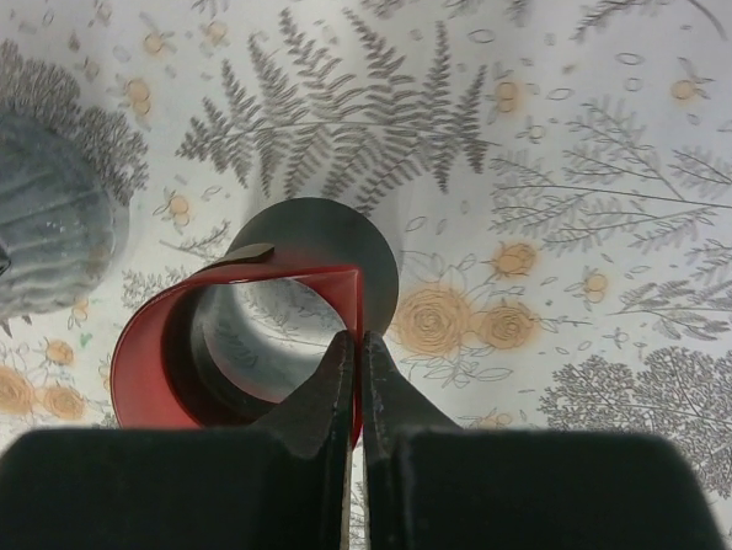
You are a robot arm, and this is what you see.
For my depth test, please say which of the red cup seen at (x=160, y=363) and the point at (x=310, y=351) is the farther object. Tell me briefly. It's the point at (x=310, y=351).
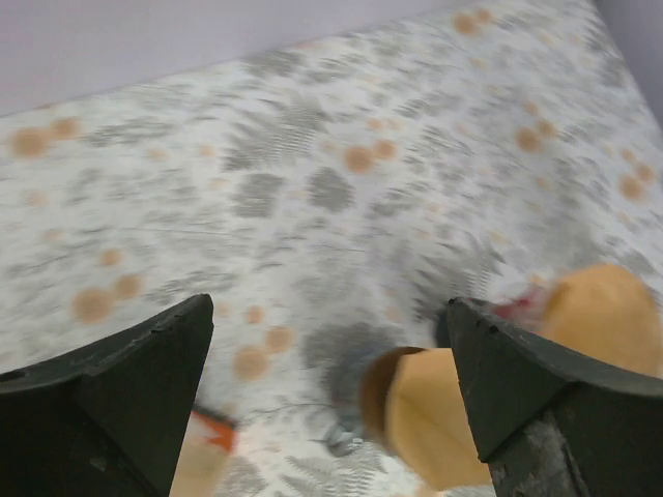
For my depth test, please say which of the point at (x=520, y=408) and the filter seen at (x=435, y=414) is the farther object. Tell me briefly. It's the filter seen at (x=435, y=414).
